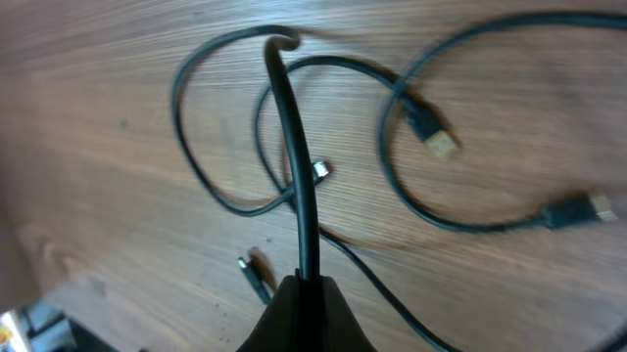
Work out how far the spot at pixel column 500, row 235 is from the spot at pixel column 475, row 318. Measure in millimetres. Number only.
67
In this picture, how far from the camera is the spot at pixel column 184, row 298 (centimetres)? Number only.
40.6
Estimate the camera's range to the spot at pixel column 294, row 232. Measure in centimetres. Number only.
27.1
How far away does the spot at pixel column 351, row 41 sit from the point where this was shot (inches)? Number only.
7.7
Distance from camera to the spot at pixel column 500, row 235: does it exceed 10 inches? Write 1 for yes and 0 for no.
0
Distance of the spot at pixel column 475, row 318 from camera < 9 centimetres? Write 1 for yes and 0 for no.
0
